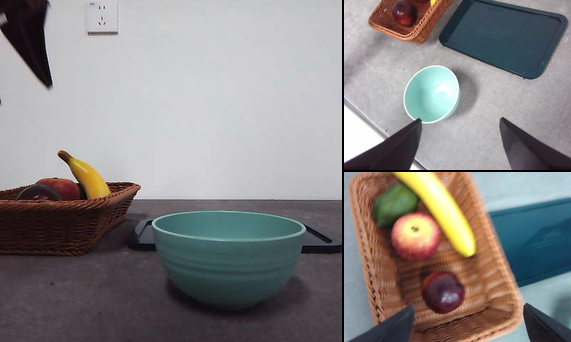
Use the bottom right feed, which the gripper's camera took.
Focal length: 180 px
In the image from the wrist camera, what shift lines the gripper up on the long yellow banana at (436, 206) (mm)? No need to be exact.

53 millimeters to the left and 56 millimeters up

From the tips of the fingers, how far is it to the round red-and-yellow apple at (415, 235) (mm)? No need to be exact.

about 164 millimeters

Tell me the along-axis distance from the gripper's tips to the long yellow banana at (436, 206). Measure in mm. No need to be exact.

about 196 millimeters

